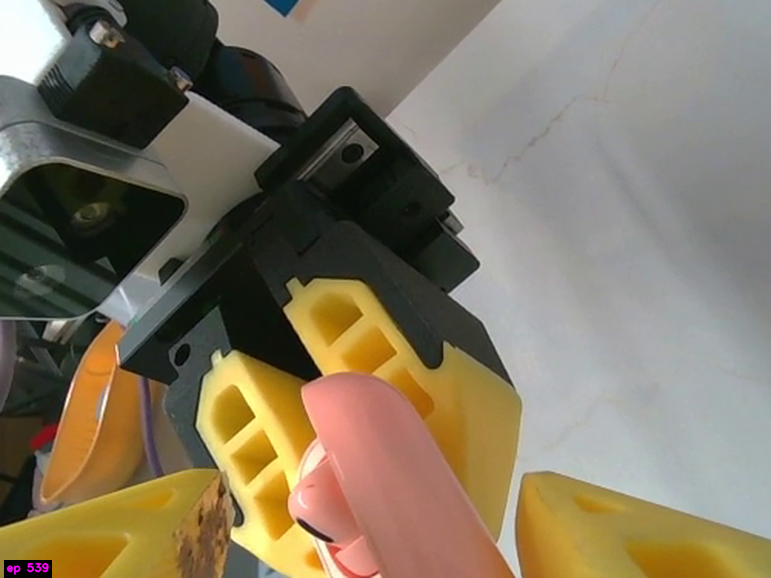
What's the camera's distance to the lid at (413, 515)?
Estimated at 8 cm.
